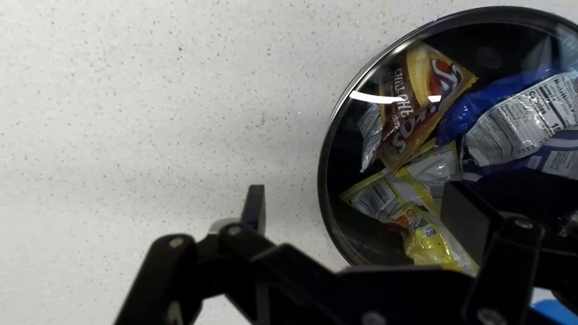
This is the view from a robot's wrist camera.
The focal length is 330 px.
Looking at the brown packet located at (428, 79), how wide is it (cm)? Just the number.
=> 8.9
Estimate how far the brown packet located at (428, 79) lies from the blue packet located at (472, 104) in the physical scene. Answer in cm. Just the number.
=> 5.1
